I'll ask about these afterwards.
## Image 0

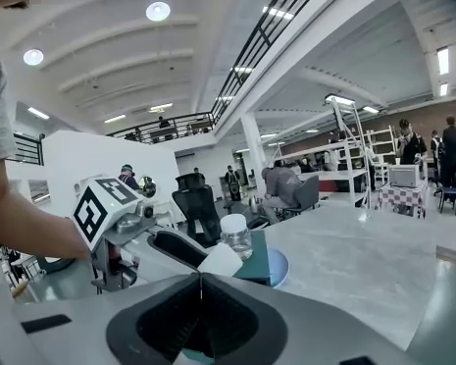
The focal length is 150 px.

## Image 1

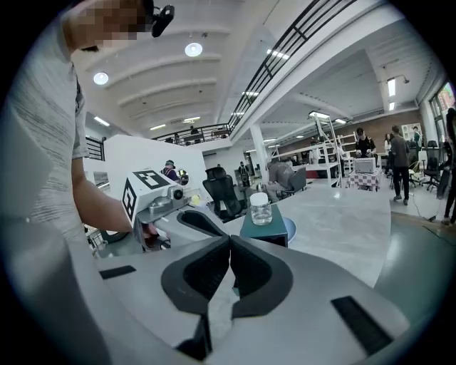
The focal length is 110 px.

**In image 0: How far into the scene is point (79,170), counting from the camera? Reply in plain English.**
Maybe 2.59 m.

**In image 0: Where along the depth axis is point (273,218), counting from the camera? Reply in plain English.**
It's roughly 2.35 m from the lens.

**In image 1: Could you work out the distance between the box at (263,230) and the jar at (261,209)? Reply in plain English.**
About 0.08 m apart.

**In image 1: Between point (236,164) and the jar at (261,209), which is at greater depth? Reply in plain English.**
The farther one is point (236,164).

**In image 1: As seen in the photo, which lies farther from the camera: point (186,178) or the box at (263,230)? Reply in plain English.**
Looks like point (186,178).

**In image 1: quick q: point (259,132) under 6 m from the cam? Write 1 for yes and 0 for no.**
1

